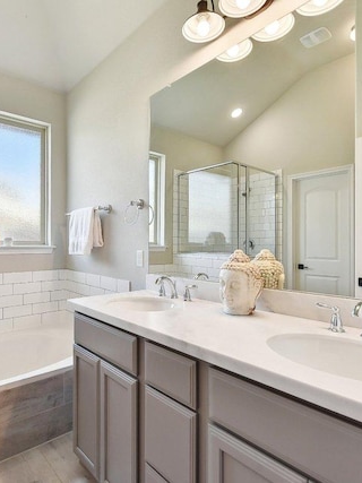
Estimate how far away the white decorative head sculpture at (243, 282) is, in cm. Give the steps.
Edges: (240, 249), (240, 315)
Physical size: about 28.3 cm
Size in the image = 315 - 249 = 66 px
Focal length: about 310 px
Depth = focal length * physical size / size in the image = 310 * 28.3 / 66 = 132.9 cm
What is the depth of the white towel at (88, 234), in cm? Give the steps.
Edges: (86, 207), (86, 255)
Physical size: about 37.8 cm
Size in the image = 255 - 207 = 48 px
Depth = focal length * physical size / size in the image = 310 * 37.8 / 48 = 244.1 cm
